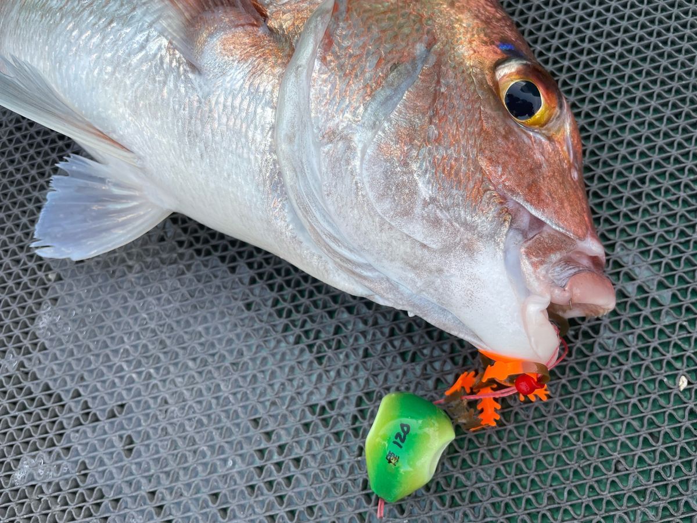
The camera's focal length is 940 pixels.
the green lure head at x=405, y=444_width ... 0.03 m
the green lure head at x=405, y=444 longest visible dimension ... 0.04 m
the green lure head at x=405, y=444 observed depth ... 0.34 m
